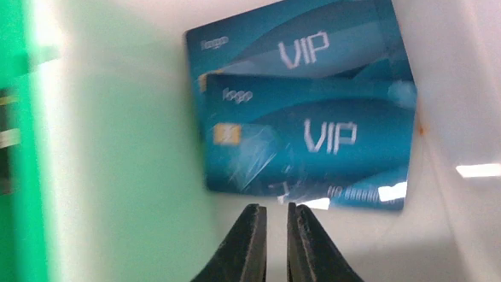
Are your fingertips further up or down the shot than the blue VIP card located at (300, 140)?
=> down
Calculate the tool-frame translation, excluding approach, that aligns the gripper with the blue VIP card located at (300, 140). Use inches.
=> 0.4 inches to the right, 0.0 inches up
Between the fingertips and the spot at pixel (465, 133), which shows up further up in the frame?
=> the spot at pixel (465, 133)
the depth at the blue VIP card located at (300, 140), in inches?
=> 5.4 inches
